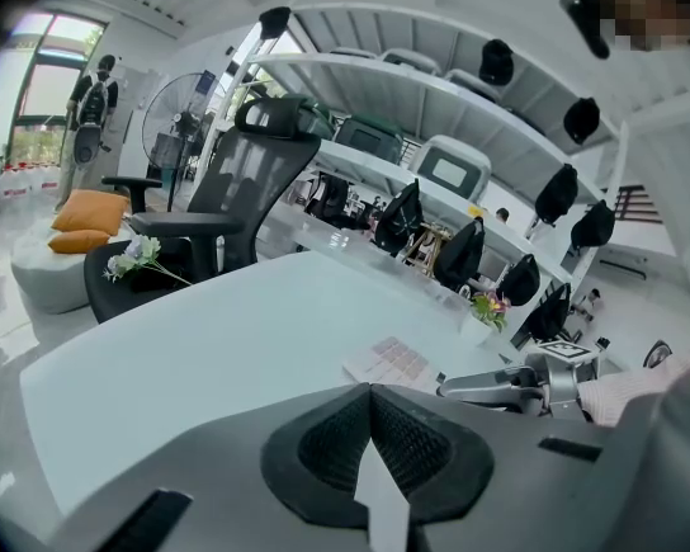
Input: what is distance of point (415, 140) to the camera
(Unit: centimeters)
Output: Approximately 110.4 cm.
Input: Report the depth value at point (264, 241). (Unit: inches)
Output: Roughly 33.2 in from the viewpoint.
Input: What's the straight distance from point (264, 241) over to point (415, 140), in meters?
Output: ~1.146 m
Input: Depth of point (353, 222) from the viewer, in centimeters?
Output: Estimated at 173.0 cm.
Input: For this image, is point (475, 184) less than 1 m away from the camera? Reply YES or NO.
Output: YES
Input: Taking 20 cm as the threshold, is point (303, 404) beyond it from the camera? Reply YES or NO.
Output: NO
